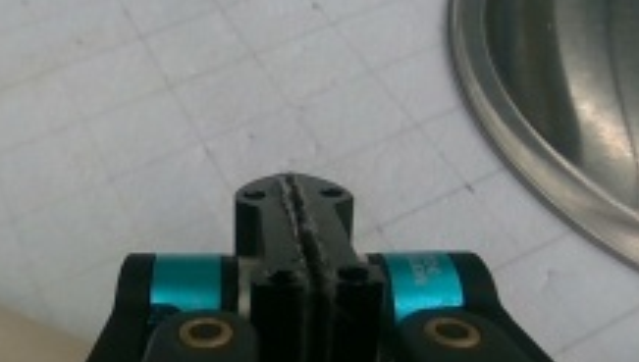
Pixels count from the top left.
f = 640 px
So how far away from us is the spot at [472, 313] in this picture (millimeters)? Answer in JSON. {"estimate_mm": 70}
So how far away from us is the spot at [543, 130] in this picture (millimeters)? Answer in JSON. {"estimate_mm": 156}
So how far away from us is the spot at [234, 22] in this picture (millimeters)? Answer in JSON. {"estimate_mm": 175}
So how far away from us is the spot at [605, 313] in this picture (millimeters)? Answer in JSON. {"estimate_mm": 136}
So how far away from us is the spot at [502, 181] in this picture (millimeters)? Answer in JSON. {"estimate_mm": 152}
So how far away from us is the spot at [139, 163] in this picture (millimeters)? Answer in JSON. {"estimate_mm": 147}
